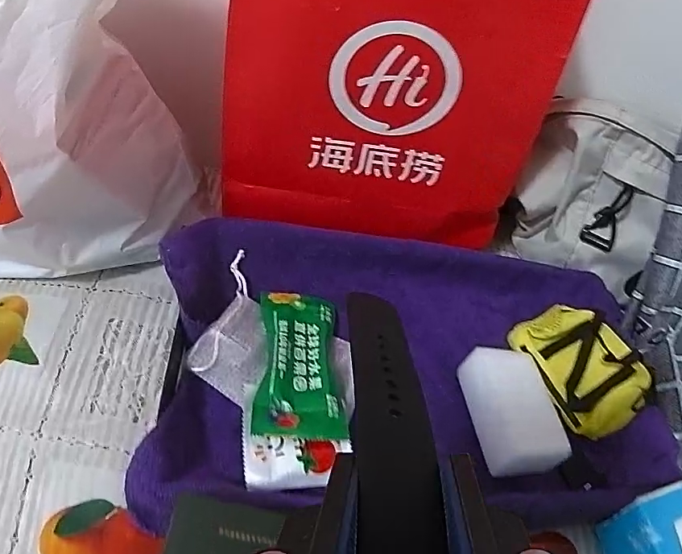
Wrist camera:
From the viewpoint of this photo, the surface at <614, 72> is 41.2 cm away.
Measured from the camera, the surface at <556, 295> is 39.1 cm away.
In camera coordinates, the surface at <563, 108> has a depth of 36.8 cm.
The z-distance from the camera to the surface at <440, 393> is 32.4 cm.
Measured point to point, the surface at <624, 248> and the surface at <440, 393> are 21.8 cm apart.
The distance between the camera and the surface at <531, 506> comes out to 24.0 cm.
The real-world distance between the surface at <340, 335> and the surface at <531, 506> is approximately 17.2 cm.
